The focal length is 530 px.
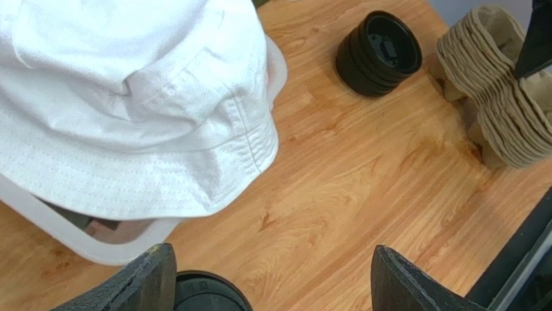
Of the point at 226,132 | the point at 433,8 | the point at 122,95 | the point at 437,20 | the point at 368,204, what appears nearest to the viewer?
the point at 122,95

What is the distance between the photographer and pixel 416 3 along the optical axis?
84.2 cm

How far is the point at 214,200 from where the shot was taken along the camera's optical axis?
372mm

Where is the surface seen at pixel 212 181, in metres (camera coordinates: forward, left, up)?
(0.368, 0.045, -0.019)

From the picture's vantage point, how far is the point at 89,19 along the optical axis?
33.3 centimetres

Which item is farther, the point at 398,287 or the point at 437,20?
the point at 437,20

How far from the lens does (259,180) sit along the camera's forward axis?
54.4cm

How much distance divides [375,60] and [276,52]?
18.1cm

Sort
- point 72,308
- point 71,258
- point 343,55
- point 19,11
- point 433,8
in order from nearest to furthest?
point 72,308
point 19,11
point 71,258
point 343,55
point 433,8

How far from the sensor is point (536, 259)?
67.9 cm

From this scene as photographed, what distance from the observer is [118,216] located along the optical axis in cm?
35.5

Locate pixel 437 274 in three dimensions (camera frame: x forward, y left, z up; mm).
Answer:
(594, -184, -137)

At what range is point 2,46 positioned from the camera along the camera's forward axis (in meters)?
0.284

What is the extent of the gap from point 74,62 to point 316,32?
0.444m

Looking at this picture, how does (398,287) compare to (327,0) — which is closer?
(398,287)

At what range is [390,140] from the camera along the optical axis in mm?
665

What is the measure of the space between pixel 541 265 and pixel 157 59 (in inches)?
23.16

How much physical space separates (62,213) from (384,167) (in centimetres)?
39.3

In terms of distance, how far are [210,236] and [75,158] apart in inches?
6.69

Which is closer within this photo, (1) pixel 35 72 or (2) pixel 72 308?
(2) pixel 72 308

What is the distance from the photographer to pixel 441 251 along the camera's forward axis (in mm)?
614

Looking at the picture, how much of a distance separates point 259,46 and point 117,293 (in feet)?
0.843

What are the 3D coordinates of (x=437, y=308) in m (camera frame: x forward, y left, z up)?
(0.095, -0.030, -0.028)
